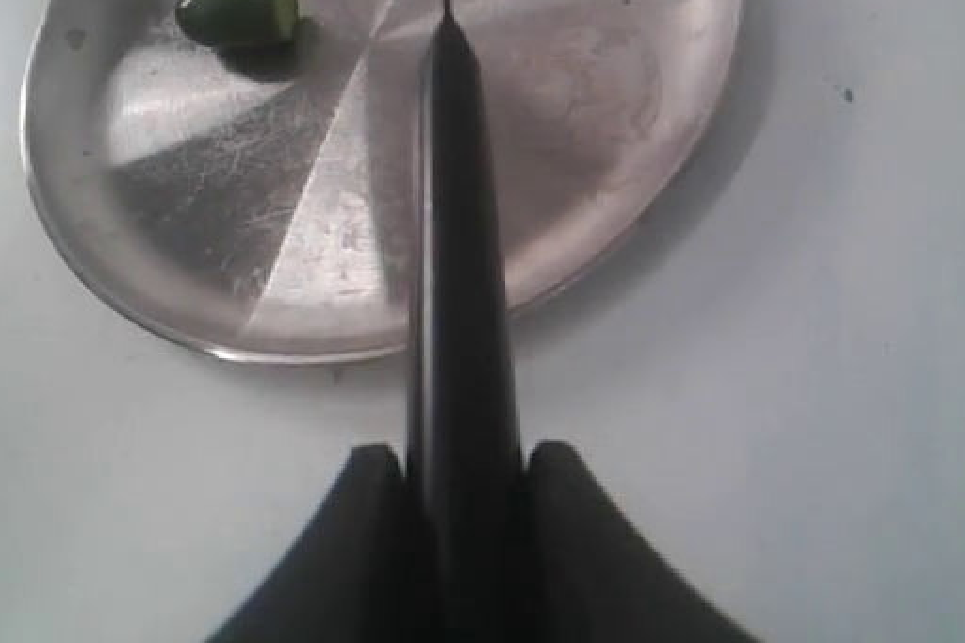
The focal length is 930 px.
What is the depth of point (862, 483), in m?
0.253
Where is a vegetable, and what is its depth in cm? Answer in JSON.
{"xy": [238, 8], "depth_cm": 34.0}
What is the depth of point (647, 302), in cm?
28.9
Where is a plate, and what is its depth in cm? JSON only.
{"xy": [594, 115], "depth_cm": 31.2}
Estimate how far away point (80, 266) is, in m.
0.316
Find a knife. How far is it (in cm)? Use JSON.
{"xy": [460, 266], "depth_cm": 12.8}
